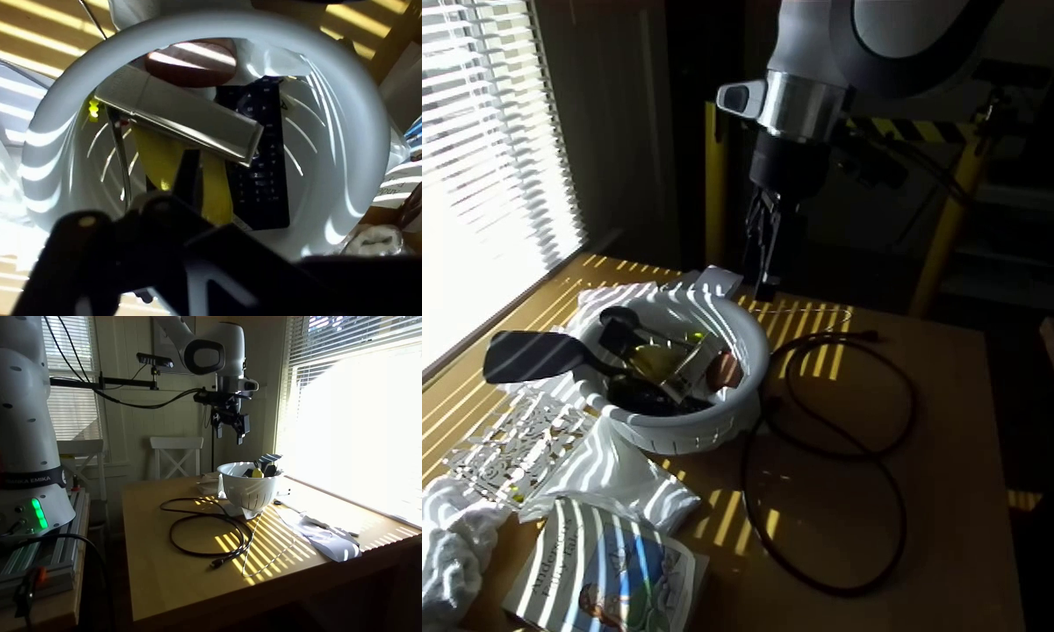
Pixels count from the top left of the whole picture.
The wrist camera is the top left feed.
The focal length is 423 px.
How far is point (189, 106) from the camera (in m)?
0.32
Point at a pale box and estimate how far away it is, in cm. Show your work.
Pixel: (184, 110)
Opposite edges: (169, 135), (189, 90)
Size in pixels = √((189 - 169)² + (135 - 90)²) = 49 px
Real size ≈ 3.7 cm
Distance from the camera = focal length · real size / size in pixels = 423 · 3.7 / 49 = 31.9 cm
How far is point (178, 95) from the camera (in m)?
0.31
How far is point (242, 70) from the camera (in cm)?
33.6
